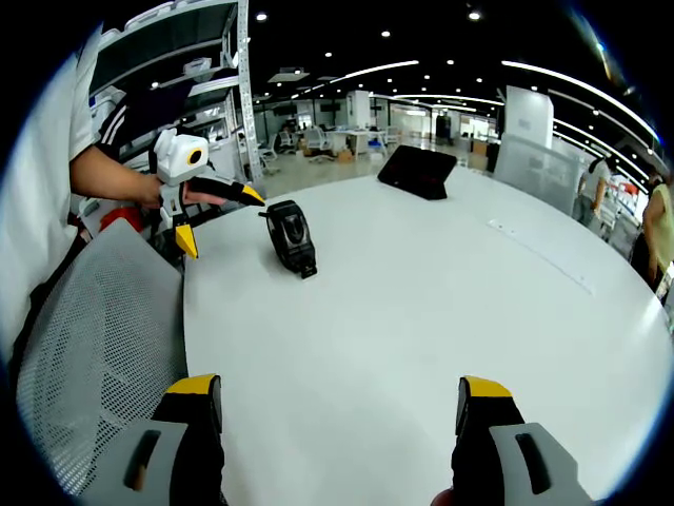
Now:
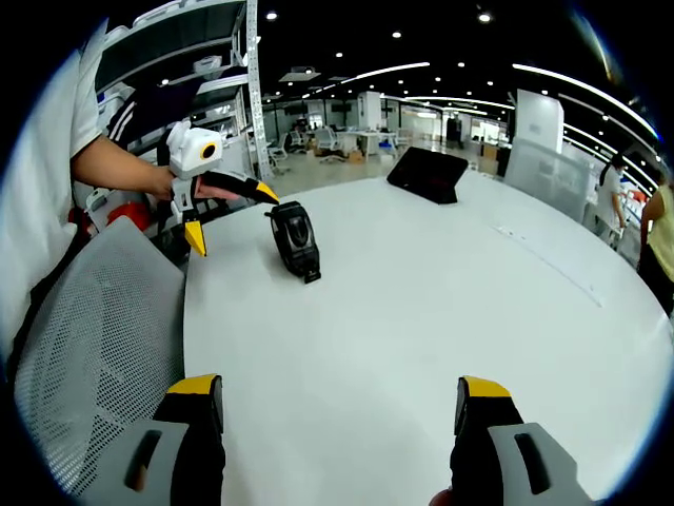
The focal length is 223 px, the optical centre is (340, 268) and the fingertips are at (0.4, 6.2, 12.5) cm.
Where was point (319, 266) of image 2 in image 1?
[315, 262]
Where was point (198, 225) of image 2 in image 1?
[188, 228]
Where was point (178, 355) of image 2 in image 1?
[180, 355]
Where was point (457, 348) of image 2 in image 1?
[454, 346]
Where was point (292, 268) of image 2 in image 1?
[288, 264]
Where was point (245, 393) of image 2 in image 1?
[243, 392]
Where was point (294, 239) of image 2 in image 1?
[290, 236]
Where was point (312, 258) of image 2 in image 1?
[308, 255]
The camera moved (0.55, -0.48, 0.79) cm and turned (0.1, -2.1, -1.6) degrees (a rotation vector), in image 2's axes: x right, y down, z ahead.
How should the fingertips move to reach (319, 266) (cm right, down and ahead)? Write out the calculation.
In image 1: (315, 262)
Lens distortion: small
Corrected for the turn = (315, 262) rotated by (-0.1, 2.1, 1.6) degrees = (323, 262)
Shift in x = 323 - 319 = 4 px, too small to triangulate
Depth ≈ 29.2 cm
Right of the camera = (x - centre x) * depth / focal length = (319 - 340) * 29.2 / 223 = -2.7 cm
Down from the camera = (y - centre y) * depth / focal length = (266 - 268) * 29.2 / 223 = -0.3 cm
Offset = (right, down, depth) - fingertips = (-2.7, -0.3, 29.2) - (0.4, 6.2, 12.5) = (-3.1, -6.5, 16.7) cm
Between the fingers? no
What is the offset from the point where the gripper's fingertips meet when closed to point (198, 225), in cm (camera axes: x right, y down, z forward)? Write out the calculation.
In image 1: (188, 228)
Lens distortion: too large to triangulate
Depth ≈ 24.8 cm
Right of the camera ≈ -18.6 cm
Down from the camera ≈ -5.7 cm
Offset = (right, down, depth) - fingertips = (-18.6, -5.7, 24.8) - (0.4, 6.2, 12.5) = (-19.0, -11.9, 12.3) cm
Between the fingers? no
